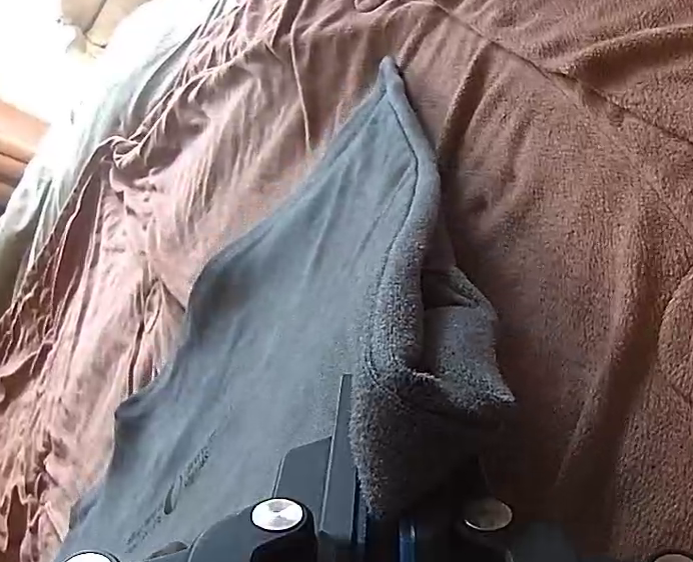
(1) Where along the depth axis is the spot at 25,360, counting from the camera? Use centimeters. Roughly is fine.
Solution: 99
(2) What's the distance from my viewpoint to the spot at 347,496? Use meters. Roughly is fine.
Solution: 0.09
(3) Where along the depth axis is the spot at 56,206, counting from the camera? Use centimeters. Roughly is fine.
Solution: 103
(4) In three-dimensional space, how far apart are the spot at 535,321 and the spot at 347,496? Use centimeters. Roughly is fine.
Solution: 11
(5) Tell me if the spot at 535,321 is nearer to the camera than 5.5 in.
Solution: no
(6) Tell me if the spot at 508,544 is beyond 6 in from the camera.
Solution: no
